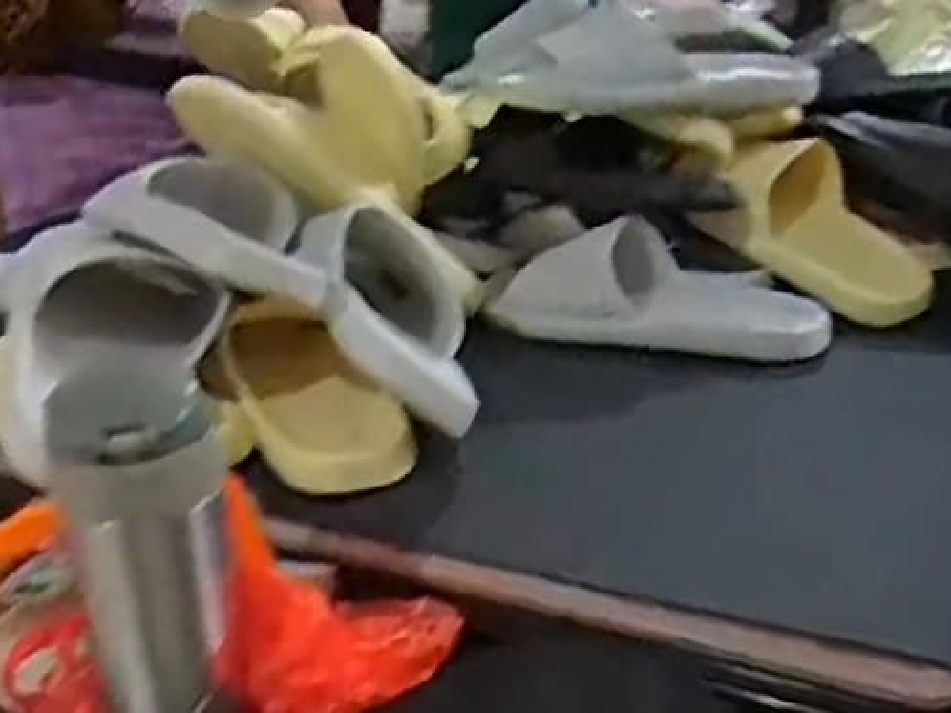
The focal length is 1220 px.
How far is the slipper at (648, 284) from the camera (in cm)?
85.2
